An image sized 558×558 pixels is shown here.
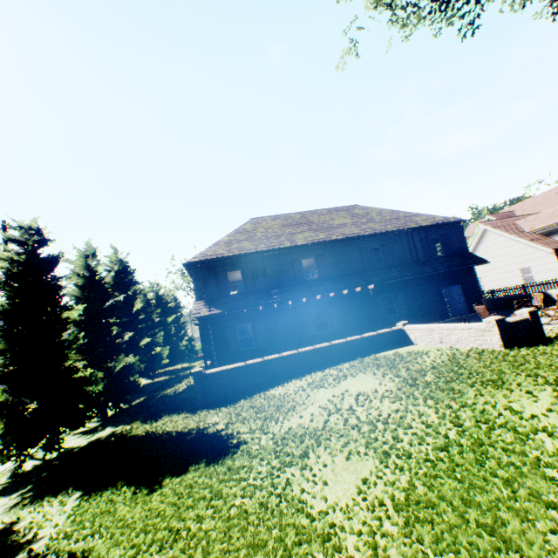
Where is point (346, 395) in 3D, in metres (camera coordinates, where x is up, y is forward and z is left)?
(-3.46, 8.29, -2.01)

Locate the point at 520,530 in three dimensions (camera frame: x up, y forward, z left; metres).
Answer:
(-2.47, 2.74, -2.38)

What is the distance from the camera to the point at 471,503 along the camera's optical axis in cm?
320

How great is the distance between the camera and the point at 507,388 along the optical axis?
5875mm

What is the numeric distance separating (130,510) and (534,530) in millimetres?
6733

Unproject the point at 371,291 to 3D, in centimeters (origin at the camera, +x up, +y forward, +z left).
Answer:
(-72, 1582, -527)

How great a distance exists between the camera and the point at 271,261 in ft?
60.6

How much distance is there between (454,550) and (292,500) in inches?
86.1

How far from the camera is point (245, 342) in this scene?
910 inches

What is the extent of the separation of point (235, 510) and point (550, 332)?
1155 centimetres

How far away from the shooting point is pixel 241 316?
1442 cm

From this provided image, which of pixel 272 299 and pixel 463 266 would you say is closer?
pixel 272 299

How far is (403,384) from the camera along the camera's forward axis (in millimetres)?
7742

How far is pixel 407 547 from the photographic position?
2.91 m

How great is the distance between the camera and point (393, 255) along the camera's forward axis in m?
20.1

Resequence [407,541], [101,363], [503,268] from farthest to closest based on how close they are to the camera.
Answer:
[503,268]
[101,363]
[407,541]

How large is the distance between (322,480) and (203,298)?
14.1m

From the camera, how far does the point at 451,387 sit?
21.9 feet

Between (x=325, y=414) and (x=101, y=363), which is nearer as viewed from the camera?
(x=325, y=414)

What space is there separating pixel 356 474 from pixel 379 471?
379mm

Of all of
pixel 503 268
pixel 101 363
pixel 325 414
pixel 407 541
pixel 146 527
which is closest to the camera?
pixel 407 541

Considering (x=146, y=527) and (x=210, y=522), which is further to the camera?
(x=146, y=527)

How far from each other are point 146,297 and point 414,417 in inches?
1124
